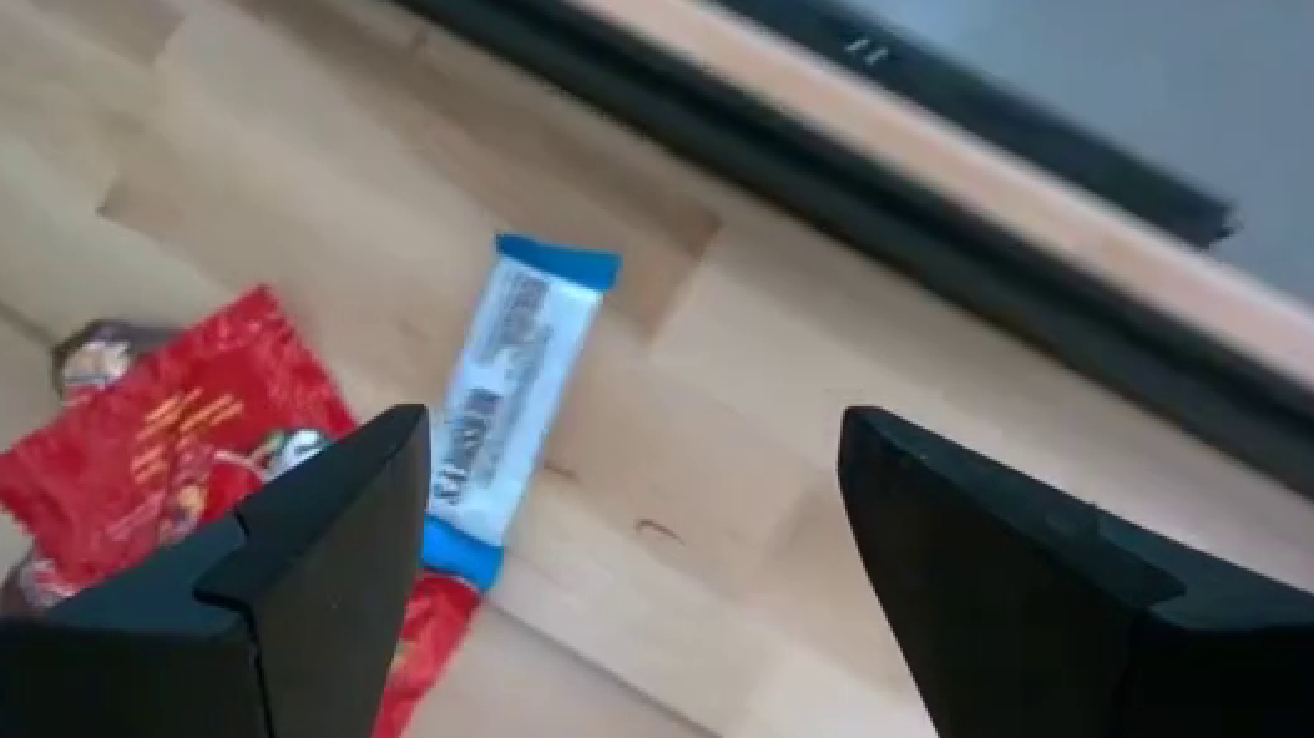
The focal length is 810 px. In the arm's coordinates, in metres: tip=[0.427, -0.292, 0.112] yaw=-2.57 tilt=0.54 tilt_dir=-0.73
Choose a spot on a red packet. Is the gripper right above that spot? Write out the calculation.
Red packet: pixel (130, 469)
Where the gripper would land: (686, 449)
Error right in the picture: about -0.143 m
Error up in the picture: about -0.006 m
Picture right, in the arm's axes = (cos(yaw), sin(yaw)) = (cos(-2.57), sin(-2.57)) = (-0.841, -0.541)
Picture up, in the arm's axes = (-sin(yaw), cos(yaw)) = (0.541, -0.841)
Move = error right * picture right + error up * picture up = -0.143 * (-0.841, -0.541) + (-0.006) * (0.541, -0.841) = (0.117, 0.082) m
Target = tip + move = (0.427, -0.292) + (0.117, 0.082) = (0.544, -0.210) m
Distance to move = sqrt(0.117^2 + 0.082^2) = 0.143 m
Lined up (within 0.02 m)? 0.143 >= 0.02, so no
